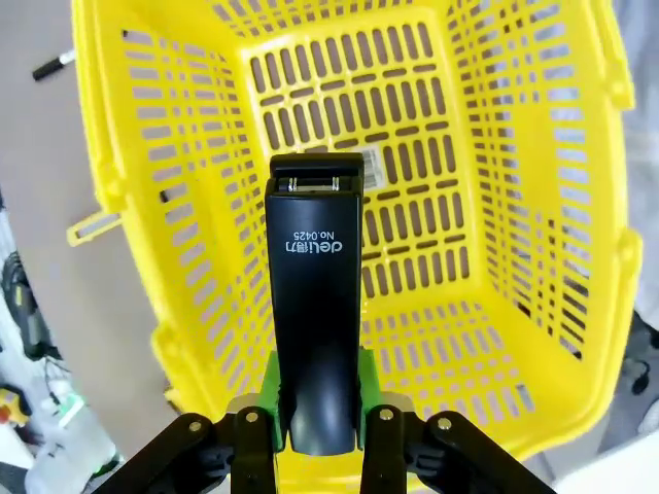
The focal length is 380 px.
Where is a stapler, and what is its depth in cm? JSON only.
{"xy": [315, 308], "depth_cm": 10.6}
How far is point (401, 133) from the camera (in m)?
0.316
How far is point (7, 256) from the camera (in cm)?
53.2
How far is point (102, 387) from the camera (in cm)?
43.5
